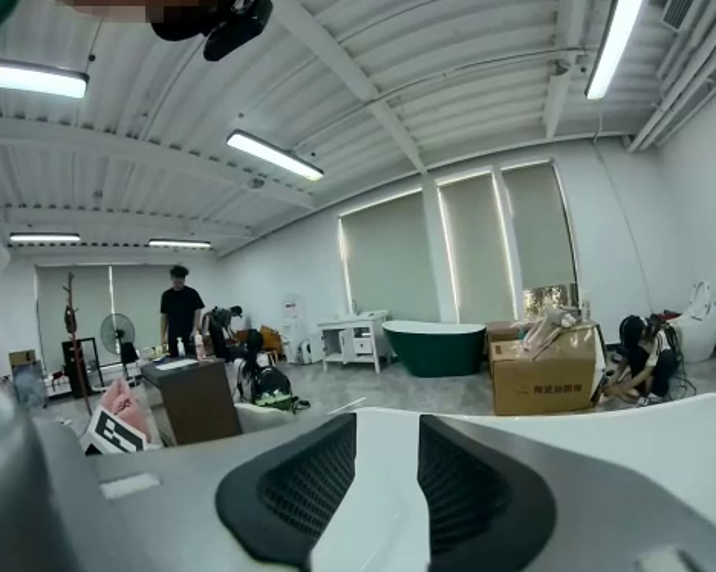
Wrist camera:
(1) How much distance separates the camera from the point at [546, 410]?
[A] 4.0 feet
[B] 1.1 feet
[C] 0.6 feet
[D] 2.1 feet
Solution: A
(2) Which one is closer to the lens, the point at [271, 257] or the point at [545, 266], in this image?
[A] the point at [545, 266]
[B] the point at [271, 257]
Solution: A
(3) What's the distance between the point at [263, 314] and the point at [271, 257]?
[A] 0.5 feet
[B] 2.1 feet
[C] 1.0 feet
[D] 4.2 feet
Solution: D
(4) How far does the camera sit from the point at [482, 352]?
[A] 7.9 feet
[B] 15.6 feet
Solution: A
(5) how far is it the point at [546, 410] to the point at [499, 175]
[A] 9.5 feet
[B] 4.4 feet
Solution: A
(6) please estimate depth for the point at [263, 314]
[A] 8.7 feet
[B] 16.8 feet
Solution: B
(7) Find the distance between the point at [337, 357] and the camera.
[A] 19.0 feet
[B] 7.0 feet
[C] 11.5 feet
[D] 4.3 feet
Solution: C
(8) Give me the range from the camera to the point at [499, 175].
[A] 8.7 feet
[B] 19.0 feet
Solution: A
